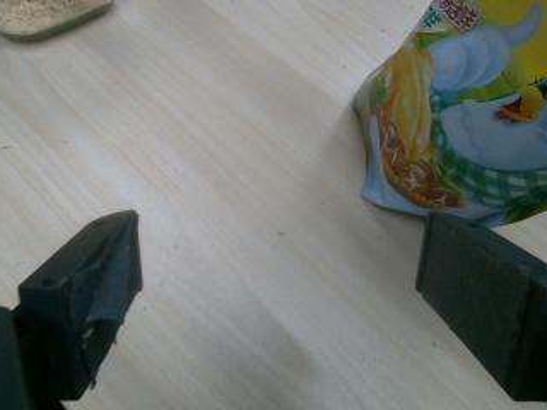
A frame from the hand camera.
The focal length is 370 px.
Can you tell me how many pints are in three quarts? There are six pints in three quarts.
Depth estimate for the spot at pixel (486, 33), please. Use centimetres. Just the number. 13.5
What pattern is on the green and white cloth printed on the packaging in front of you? It has a checked gingham pattern.
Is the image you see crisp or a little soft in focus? A little soft
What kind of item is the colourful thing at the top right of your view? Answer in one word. Bag
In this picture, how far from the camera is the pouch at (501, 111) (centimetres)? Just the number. 12.7
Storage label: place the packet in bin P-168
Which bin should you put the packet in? Bin P-168
